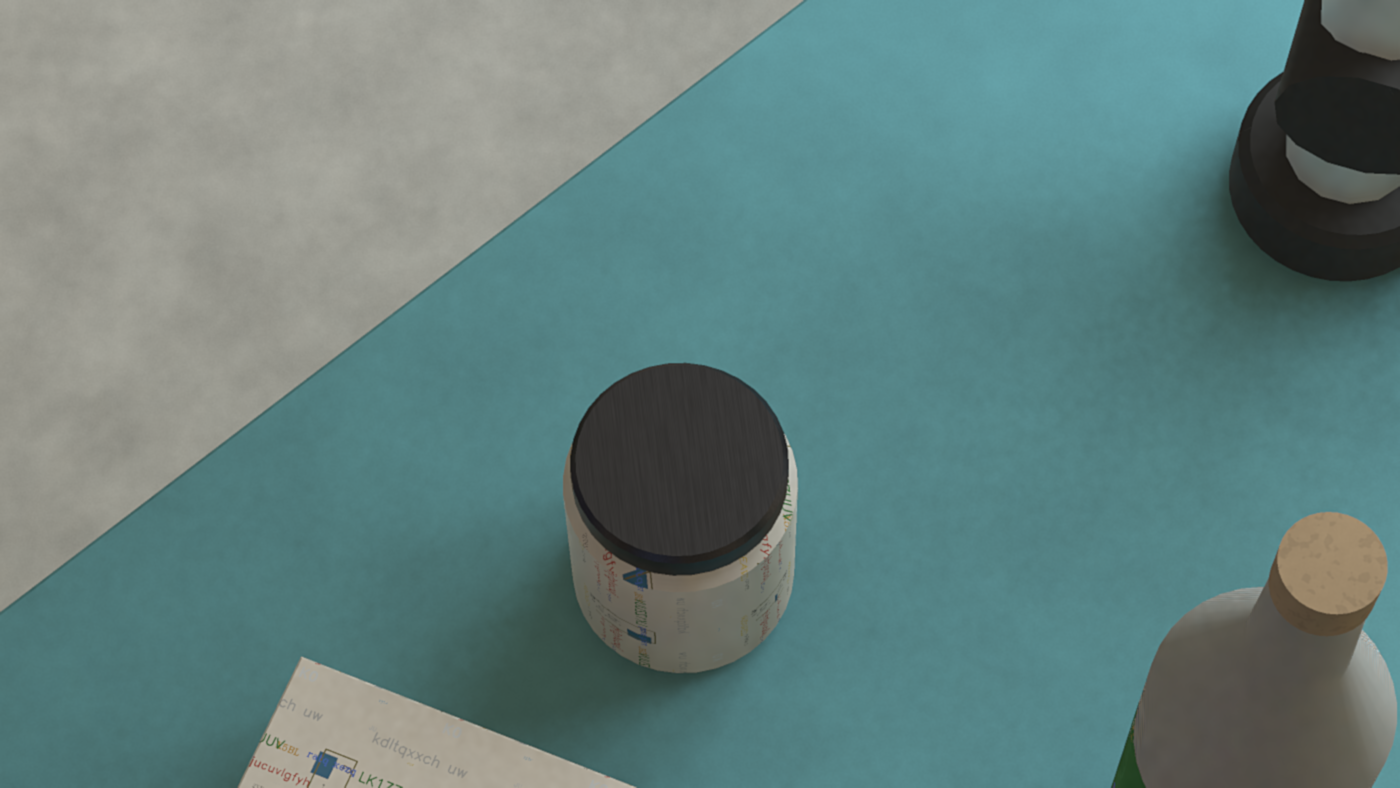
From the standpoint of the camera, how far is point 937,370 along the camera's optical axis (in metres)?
1.277

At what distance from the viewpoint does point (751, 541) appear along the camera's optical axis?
1.140 m

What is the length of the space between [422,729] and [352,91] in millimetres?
1094

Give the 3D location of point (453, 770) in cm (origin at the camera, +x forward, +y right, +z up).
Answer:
(115.9, -8.5, -12.9)

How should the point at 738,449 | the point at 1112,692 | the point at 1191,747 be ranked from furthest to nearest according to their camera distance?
the point at 1112,692, the point at 738,449, the point at 1191,747

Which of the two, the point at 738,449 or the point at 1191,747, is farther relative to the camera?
the point at 738,449

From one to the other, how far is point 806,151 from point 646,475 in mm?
220

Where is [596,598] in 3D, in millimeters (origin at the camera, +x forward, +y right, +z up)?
(1191, -37, -72)

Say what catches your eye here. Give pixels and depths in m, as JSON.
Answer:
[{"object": "bottle", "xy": [1273, 676], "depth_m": 0.965}]

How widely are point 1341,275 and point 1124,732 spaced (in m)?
0.201

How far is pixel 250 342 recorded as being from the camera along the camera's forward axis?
2.130m

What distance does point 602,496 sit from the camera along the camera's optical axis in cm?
114.2

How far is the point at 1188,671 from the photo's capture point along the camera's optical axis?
1.005 m

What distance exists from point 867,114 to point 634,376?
21.3cm

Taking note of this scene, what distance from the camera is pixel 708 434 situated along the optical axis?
115.1 cm

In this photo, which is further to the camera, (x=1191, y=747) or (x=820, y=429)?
(x=820, y=429)

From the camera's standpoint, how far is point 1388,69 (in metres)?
1.169

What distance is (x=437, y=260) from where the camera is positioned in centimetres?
215.3
